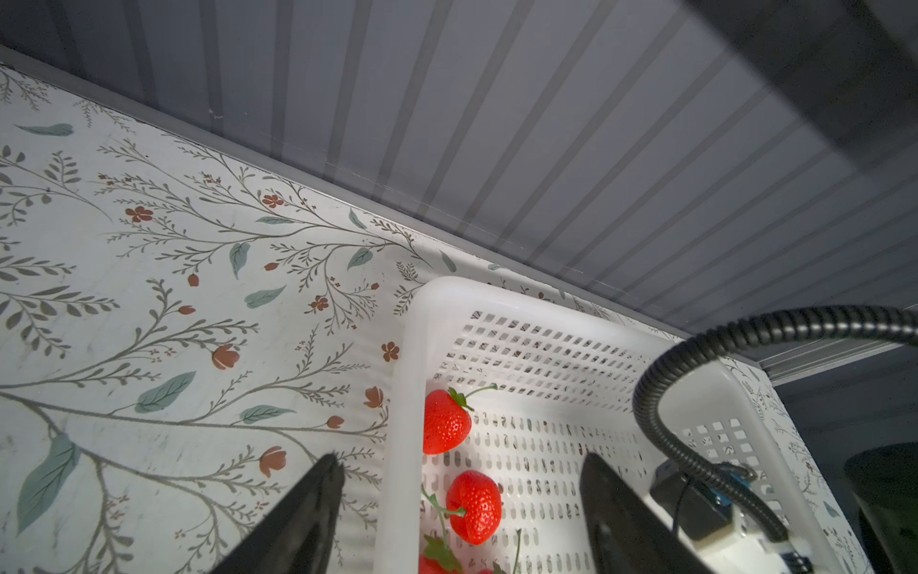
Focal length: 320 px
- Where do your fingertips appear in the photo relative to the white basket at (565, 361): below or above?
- below
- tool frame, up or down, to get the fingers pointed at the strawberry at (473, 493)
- down
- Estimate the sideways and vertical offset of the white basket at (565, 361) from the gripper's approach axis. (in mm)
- 92 mm right; 90 mm down
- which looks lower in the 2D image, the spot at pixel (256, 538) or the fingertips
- the spot at pixel (256, 538)
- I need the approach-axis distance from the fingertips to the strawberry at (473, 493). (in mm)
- 70 mm
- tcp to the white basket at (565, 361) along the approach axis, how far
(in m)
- 0.156 m
